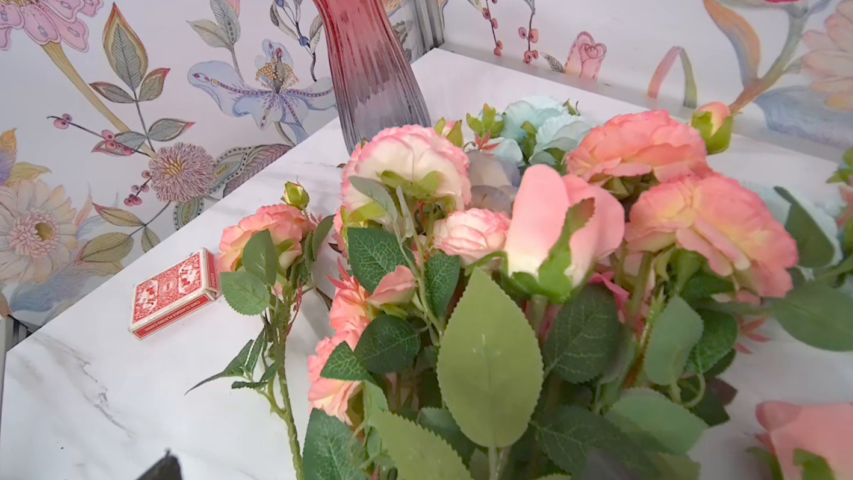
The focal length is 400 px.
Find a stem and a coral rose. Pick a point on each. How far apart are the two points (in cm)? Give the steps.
Stem: pixel (54, 49), depth: about 44.3 cm
Coral rose: pixel (704, 214), depth: about 19.9 cm
Offset across the image: about 55.3 cm
Depth offset = 44.3 - 19.9 = 24.4 cm
Distance = sqrt(offset across the image^2 + depth offset^2) = sqrt(55.3^2 + 24.4^2) = 60.4 cm
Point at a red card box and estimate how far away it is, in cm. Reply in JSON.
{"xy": [186, 287], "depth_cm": 43.3}
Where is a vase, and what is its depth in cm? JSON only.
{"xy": [375, 86], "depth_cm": 39.6}
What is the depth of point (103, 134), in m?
0.50
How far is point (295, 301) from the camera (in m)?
0.35
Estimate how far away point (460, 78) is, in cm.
55.9
